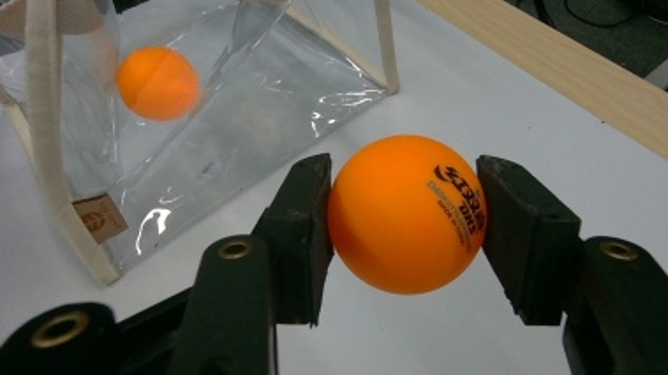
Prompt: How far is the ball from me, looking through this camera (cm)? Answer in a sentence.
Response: I'd say 6.9 cm.

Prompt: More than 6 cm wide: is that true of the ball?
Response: no

